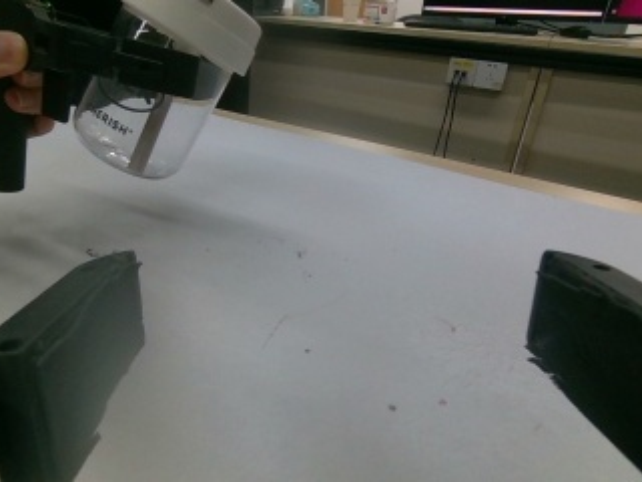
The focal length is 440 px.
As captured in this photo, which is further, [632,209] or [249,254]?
[632,209]

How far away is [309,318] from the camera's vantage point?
0.23 m

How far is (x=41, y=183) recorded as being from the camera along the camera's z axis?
13.85 inches

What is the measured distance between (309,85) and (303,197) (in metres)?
1.39

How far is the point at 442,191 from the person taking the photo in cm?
39.4

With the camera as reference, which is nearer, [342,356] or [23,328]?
[23,328]

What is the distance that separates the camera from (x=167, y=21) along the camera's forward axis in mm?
226

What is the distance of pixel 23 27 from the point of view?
191mm

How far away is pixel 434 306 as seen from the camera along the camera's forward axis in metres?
0.24

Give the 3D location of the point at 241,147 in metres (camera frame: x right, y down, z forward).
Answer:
(-0.086, -0.100, 0.466)

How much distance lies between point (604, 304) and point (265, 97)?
178.5 cm

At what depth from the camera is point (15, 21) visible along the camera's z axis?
0.19m

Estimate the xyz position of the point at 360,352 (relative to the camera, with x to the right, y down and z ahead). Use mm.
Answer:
(18, 52, 206)

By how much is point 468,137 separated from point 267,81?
2.577ft

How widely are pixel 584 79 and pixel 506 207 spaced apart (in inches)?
46.21

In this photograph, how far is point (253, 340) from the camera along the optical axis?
0.21 m

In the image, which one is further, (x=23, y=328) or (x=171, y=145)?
(x=171, y=145)

